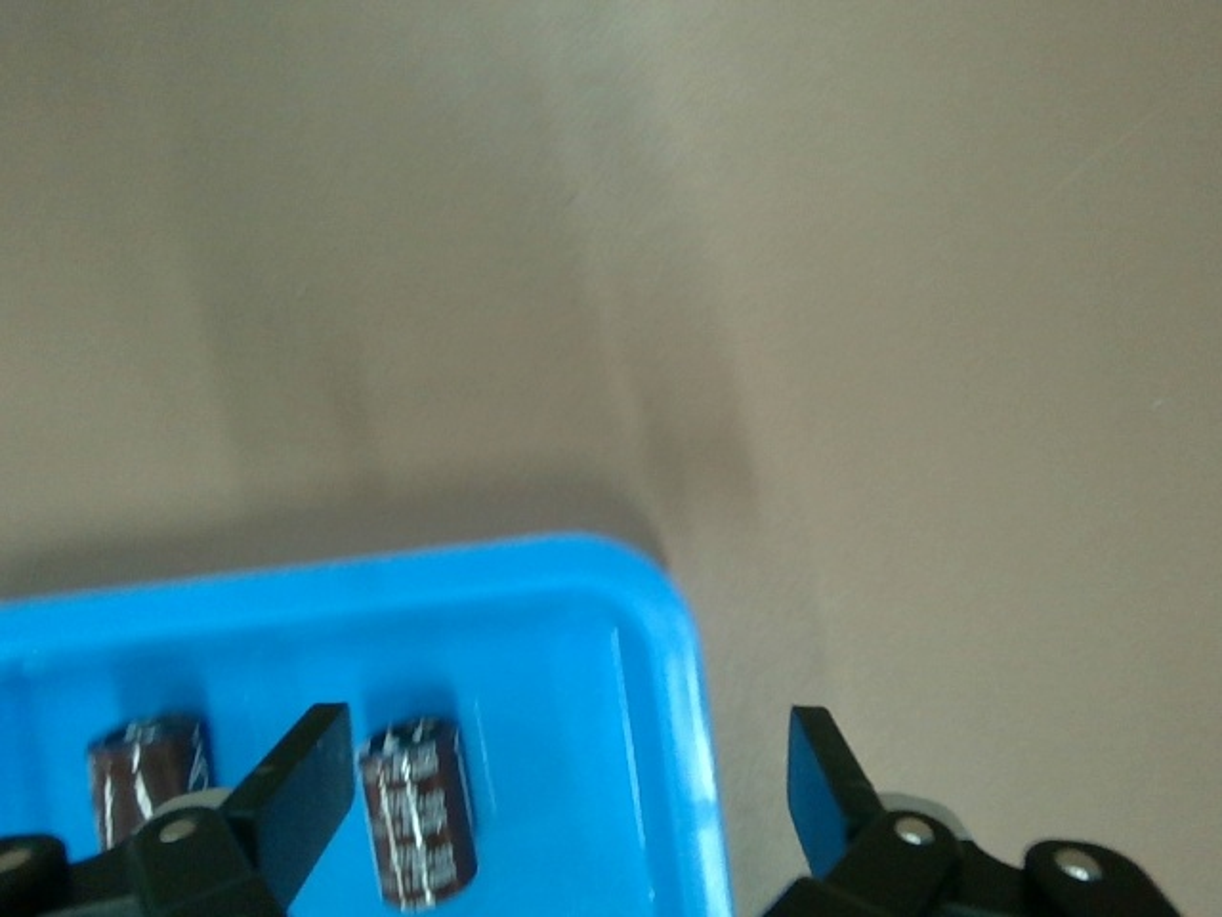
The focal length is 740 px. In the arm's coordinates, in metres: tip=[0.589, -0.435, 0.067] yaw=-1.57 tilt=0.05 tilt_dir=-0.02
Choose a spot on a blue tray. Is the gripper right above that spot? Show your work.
Blue tray: at (554, 644)
Going straight down, the gripper lands at: (585, 653)
Error right in the picture ≈ -0.010 m
Error up in the picture ≈ 0.003 m
Picture right, in the arm's axes = (cos(yaw), sin(yaw)) = (cos(-1.57), sin(-1.57)) = (0.001, -1.000)
Picture up, in the arm's axes = (-sin(yaw), cos(yaw)) = (1.000, 0.001)
Move = error right × picture right + error up × picture up = -0.010 × (0.001, -1.000) + 0.003 × (1.000, 0.001) = (0.003, 0.010) m
Goal = tip + move = (0.589, -0.435) + (0.003, 0.010) = (0.592, -0.425) m
Distance to move = √(0.003² + 0.010²) = 0.010 m
Lined up (within 0.02 m)? 0.010 < 0.02, so yes
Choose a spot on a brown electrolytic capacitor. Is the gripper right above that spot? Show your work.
Brown electrolytic capacitor: at (413, 778)
Going straight down, the gripper lands at: (585, 653)
Error right in the picture ≈ -0.048 m
Error up in the picture ≈ -0.027 m
Picture right, in the arm's axes = (cos(yaw), sin(yaw)) = (cos(-1.57), sin(-1.57)) = (0.001, -1.000)
Picture up, in the arm's axes = (-sin(yaw), cos(yaw)) = (1.000, 0.001)
Move = error right × picture right + error up × picture up = -0.048 × (0.001, -1.000) + (-0.027) × (1.000, 0.001) = (-0.027, 0.048) m
Goal = tip + move = (0.589, -0.435) + (-0.027, 0.048) = (0.562, -0.387) m
Distance to move = √((-0.027)² + 0.048²) = 0.055 m
Lined up (within 0.02 m)? 0.055 ≥ 0.02, so no
